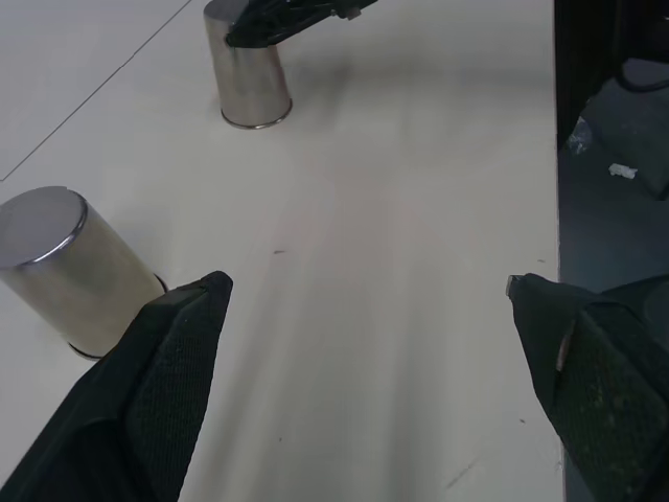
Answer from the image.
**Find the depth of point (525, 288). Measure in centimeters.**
The estimated depth of point (525, 288) from the camera is 9.6 cm.

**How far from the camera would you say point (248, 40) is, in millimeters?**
Measured from the camera, point (248, 40) is 270 mm away.

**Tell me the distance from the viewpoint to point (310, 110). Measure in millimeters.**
The range from the camera to point (310, 110) is 330 mm.

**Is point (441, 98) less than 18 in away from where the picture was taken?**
yep

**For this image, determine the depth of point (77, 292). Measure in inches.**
From the viewpoint of this photo, point (77, 292) is 6.8 in away.

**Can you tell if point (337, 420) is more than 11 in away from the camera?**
nope

